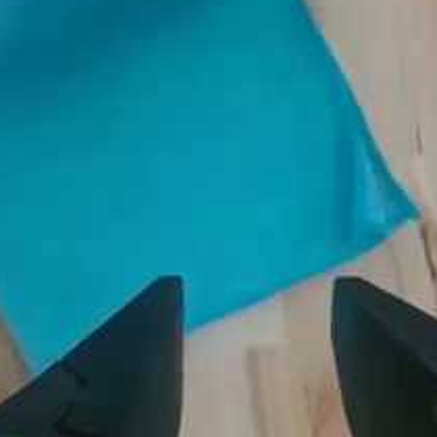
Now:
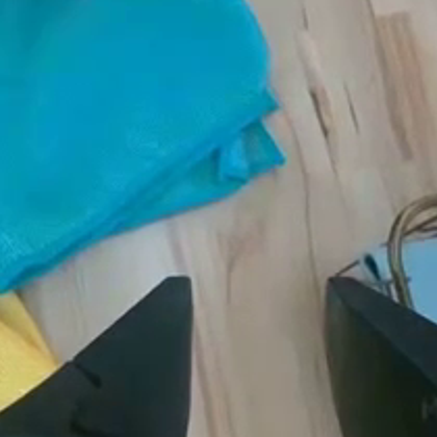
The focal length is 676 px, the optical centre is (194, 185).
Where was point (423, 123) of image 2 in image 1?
out of view
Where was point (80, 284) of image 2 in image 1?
hidden
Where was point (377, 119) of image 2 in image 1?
out of view
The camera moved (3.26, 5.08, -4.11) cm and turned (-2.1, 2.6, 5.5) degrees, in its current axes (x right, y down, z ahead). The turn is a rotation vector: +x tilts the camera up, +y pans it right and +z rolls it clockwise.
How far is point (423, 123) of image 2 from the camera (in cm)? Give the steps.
In image 1: out of view, so can't triangulate
Estimated depth: about 39.7 cm
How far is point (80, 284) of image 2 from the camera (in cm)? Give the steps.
In image 1: hidden, so can't triangulate
Estimated depth: about 33.1 cm
